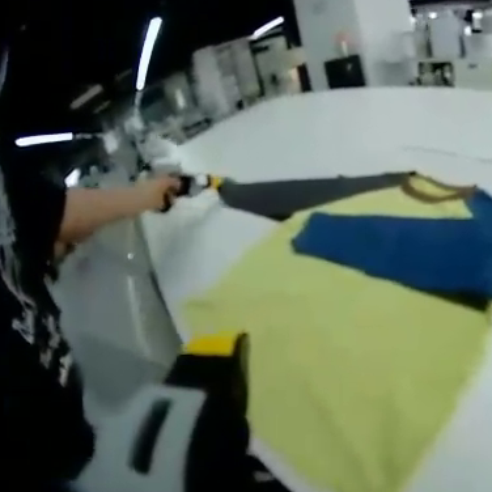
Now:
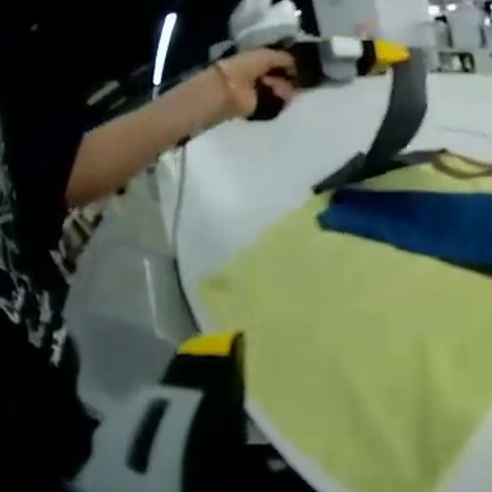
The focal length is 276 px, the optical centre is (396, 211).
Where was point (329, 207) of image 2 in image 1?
[302, 230]
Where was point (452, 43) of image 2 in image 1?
[431, 53]
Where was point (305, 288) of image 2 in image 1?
[280, 311]
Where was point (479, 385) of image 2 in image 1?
[438, 403]
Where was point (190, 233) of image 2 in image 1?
[171, 251]
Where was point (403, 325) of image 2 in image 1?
[369, 347]
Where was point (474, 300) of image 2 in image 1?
[435, 324]
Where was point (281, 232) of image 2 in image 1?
[257, 254]
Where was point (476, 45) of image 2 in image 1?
[456, 55]
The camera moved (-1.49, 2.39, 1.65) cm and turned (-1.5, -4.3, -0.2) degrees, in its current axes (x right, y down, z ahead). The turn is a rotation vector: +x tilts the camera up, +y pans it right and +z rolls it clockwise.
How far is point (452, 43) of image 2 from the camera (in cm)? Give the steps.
Match in image 1: (431, 53)
Lens distortion: too large to triangulate
Estimated depth ≈ 229.8 cm
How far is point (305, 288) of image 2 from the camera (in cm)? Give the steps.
Match in image 1: (280, 311)
Lens distortion: too large to triangulate
Estimated depth ≈ 28.9 cm
